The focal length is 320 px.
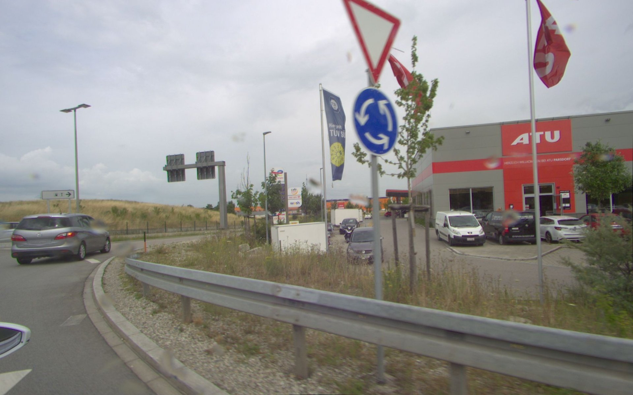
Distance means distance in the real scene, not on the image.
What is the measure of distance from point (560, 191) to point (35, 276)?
114 feet

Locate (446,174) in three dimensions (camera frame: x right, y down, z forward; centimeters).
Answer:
(1198, -260, 3000)

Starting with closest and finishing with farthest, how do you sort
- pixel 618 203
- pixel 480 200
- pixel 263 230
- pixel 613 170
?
pixel 613 170 → pixel 263 230 → pixel 618 203 → pixel 480 200

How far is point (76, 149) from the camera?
64.6ft

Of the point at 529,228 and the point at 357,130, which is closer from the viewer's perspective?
the point at 357,130

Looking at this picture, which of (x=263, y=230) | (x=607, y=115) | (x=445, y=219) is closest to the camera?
(x=445, y=219)

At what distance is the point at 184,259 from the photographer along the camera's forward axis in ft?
35.1

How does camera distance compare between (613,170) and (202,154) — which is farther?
(202,154)

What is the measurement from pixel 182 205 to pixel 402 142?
78.0m

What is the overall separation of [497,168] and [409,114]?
3042cm

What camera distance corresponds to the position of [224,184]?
35.1 m

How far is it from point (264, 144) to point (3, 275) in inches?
663

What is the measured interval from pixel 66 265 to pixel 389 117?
11201 mm

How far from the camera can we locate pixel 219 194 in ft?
115

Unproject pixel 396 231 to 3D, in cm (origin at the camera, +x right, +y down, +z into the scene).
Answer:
(162, 54, 656)

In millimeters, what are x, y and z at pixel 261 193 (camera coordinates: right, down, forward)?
(-4472, -810, 26094)

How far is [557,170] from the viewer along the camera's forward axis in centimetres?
2813

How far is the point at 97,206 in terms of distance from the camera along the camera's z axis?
160ft

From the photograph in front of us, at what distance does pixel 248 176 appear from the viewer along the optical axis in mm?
21526

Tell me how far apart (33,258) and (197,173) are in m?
27.2

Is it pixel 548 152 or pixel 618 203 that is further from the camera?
pixel 618 203

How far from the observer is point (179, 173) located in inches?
1475

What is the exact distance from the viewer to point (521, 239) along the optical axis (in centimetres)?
1755
